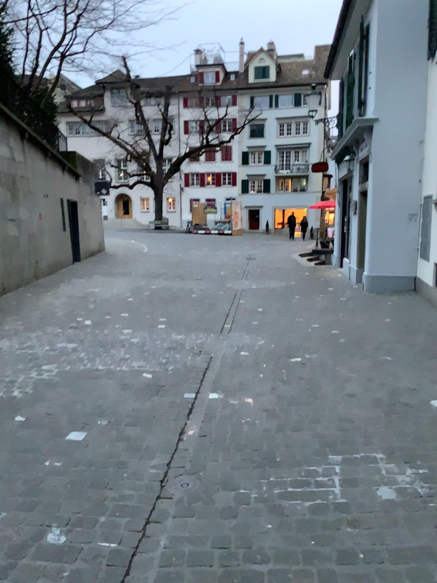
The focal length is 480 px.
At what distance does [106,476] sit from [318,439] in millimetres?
1227

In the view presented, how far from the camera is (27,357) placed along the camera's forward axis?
4.55 metres

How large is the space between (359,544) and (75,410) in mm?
2141

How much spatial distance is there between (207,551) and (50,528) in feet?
2.32

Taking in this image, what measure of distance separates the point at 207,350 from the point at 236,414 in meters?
1.55

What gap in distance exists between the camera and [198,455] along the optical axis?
2.74m

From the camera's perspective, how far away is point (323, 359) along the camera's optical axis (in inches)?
171

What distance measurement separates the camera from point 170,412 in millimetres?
3363

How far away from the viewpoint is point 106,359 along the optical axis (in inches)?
177

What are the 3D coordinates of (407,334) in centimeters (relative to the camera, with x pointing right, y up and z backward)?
(194, -51, -486)

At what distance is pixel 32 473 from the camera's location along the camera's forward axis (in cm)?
252

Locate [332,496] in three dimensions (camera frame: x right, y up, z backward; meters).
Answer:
(0.54, -1.00, -2.25)

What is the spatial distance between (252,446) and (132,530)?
3.08ft

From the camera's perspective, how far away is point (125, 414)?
3307 millimetres

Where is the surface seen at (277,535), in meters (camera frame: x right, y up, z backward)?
(0.25, -1.06, -2.01)

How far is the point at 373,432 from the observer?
2857 mm

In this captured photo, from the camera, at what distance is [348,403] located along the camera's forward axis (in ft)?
10.9
